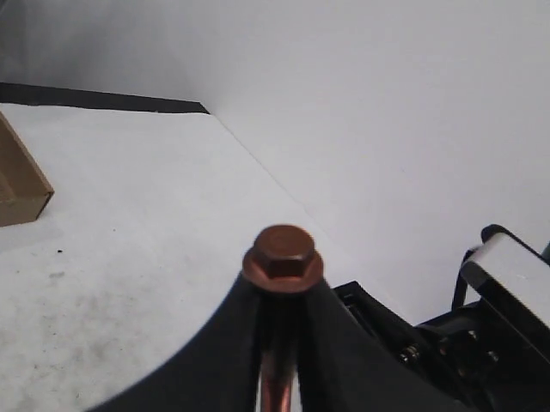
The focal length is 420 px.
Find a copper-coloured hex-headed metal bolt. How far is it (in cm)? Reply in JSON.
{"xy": [284, 263], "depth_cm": 10.3}
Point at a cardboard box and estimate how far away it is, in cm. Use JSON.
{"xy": [26, 189], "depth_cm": 42.5}
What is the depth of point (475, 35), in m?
0.602
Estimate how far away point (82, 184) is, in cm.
50.7
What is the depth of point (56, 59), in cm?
110.9
